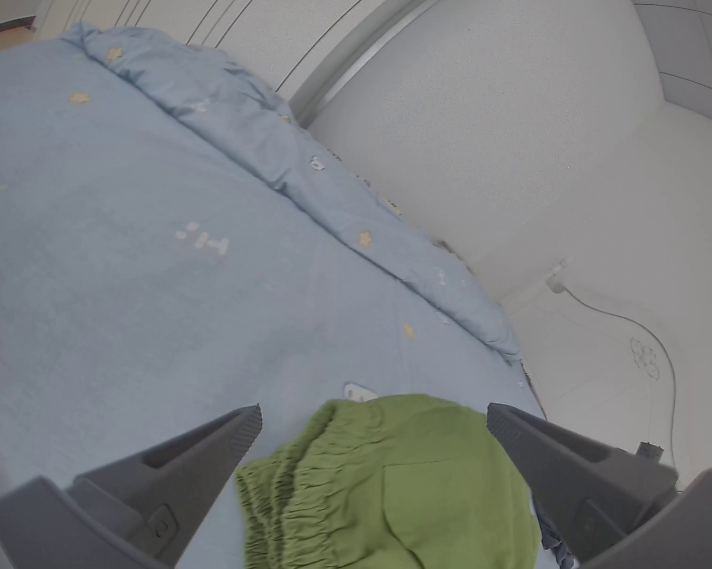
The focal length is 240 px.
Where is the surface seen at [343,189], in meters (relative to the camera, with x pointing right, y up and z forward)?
(-0.026, 0.187, 0.458)

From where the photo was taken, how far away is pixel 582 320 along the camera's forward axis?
916 millimetres

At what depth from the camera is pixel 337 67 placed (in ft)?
2.971

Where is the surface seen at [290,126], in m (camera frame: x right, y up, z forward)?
(-0.135, 0.317, 0.429)

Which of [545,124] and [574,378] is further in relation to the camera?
[545,124]

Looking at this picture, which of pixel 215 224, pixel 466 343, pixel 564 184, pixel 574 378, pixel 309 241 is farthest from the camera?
pixel 564 184

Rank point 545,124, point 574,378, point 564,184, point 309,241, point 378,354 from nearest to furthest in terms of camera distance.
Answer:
point 378,354
point 309,241
point 574,378
point 545,124
point 564,184

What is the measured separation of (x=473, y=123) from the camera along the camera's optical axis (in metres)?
1.150

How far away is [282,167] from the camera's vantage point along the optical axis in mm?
365

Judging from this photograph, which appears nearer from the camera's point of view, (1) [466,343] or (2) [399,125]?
(1) [466,343]

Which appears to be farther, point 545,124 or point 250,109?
point 545,124

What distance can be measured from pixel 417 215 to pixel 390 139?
0.518 meters

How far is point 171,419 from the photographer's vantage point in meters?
0.107

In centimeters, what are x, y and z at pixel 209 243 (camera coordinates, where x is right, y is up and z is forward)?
(-13.9, 3.9, 20.8)

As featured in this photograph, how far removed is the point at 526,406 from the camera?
69.1cm

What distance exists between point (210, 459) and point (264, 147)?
0.426m

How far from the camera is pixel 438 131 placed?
3.905 feet

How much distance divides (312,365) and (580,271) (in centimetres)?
155.0

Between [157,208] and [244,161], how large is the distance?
195 mm

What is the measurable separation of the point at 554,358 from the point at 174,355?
4.609 ft

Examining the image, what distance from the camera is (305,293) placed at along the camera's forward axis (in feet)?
0.876

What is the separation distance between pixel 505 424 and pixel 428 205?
1575 mm

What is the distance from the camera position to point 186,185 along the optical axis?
22.8cm
